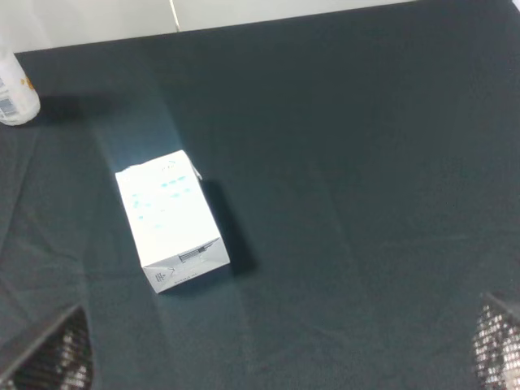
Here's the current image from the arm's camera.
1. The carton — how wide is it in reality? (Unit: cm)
6.2 cm
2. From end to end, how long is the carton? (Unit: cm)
10.7 cm
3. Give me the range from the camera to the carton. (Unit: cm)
38.1 cm
